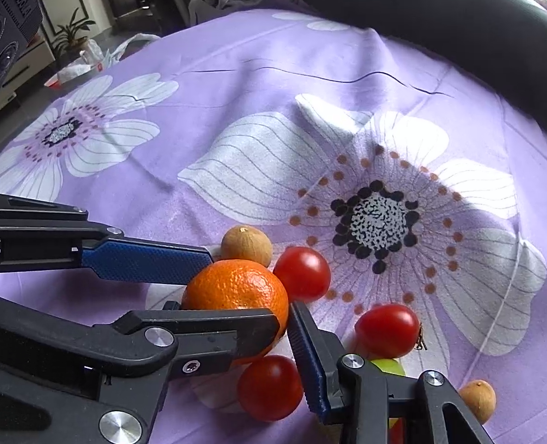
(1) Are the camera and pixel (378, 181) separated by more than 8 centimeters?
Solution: Yep
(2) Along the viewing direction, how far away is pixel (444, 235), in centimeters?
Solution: Approx. 14.1 centimeters
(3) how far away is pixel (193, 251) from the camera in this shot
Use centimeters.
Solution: Approx. 12.2 centimeters
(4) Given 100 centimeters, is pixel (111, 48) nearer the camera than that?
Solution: Nope
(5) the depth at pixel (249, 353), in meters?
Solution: Approx. 0.090 meters
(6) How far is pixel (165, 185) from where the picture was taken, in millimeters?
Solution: Approx. 158 millimeters
